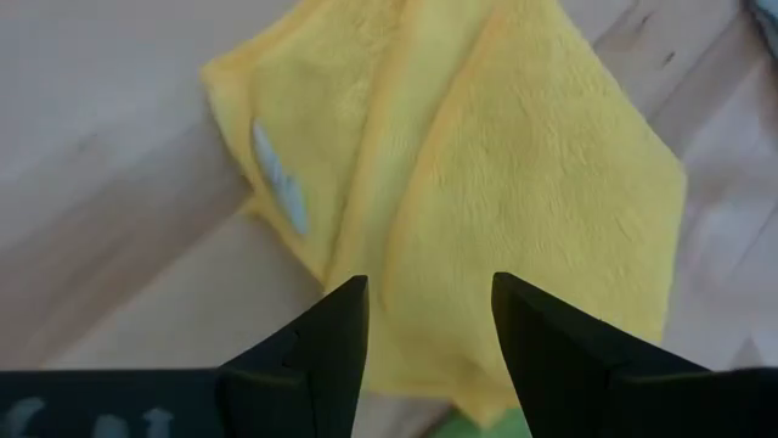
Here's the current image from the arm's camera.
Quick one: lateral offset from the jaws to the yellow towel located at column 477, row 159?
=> Just about 0.8 inches right.
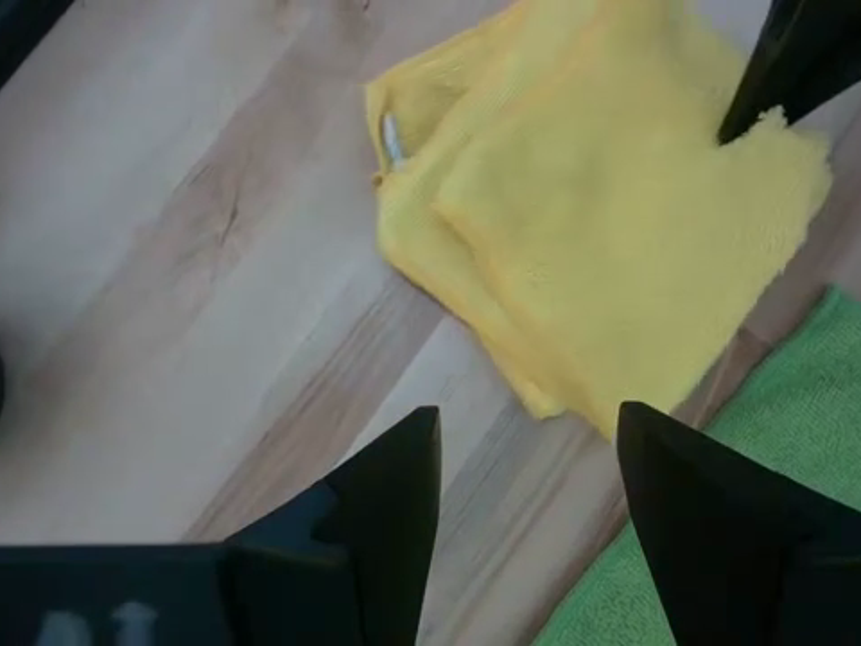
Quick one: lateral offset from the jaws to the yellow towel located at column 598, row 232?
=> Just about 1.5 inches right.
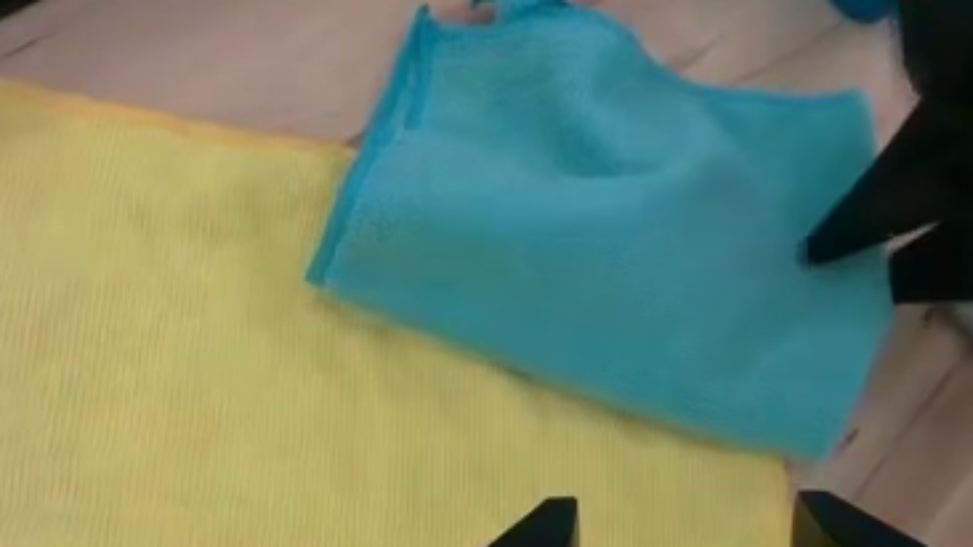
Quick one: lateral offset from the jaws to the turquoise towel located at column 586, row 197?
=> Just about 0.7 inches left.
